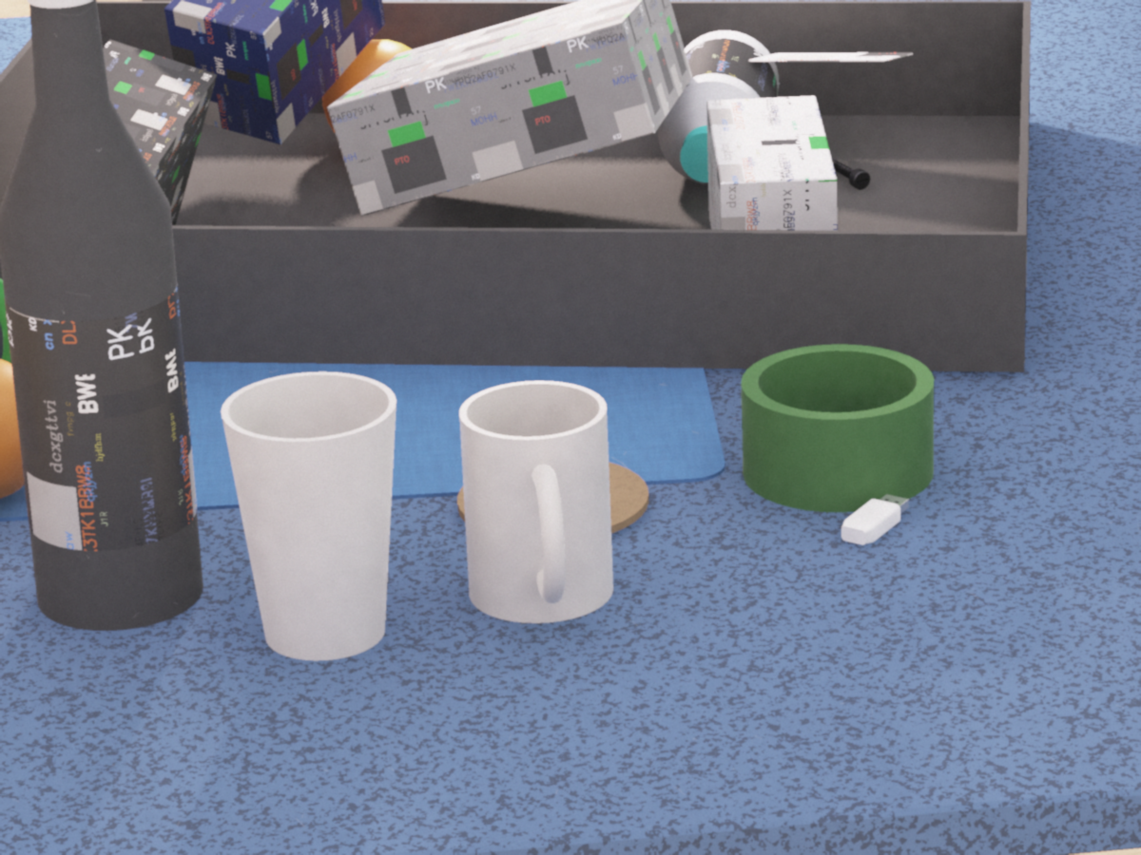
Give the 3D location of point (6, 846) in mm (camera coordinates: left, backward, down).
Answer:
(226, -1458, 168)

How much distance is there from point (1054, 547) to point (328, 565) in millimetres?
343

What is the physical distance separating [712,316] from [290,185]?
381 millimetres

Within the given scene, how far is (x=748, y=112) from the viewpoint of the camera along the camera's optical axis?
201.9 cm

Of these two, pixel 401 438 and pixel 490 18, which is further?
pixel 490 18

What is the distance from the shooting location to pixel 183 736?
1538 mm

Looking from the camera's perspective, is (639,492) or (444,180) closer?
(639,492)

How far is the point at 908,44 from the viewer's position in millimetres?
2208

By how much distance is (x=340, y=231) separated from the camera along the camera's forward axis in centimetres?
187.4

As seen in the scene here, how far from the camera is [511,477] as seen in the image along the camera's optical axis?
5.238 ft

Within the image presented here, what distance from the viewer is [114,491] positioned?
5.267ft

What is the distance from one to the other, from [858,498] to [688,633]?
0.147 metres

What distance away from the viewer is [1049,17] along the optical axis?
2.414 meters

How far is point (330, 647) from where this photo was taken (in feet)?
5.233

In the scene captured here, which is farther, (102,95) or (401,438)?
(401,438)

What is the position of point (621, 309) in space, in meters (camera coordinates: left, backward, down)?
(-0.026, -1.872, -0.061)

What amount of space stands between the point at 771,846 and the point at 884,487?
303 mm
